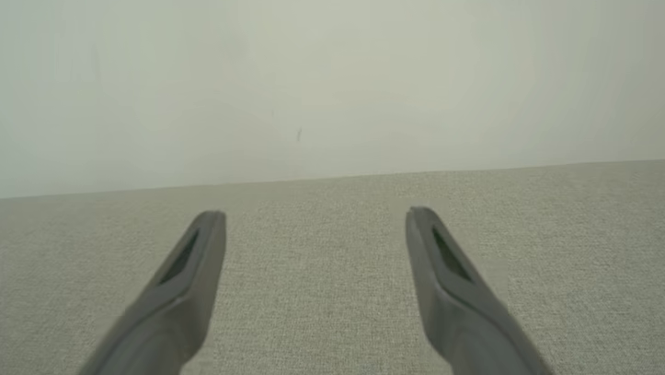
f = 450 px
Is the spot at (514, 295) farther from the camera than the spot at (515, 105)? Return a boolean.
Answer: false
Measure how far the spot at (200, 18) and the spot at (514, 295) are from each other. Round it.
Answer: 52 centimeters
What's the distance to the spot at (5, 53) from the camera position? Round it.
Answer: 65 centimeters
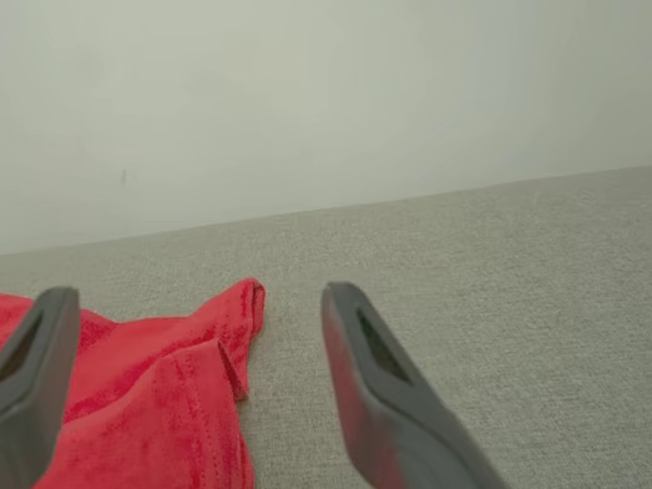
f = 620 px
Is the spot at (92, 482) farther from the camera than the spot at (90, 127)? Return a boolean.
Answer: false
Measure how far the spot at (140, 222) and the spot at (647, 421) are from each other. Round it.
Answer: 49 centimeters
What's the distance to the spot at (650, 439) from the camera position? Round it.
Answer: 24 centimeters
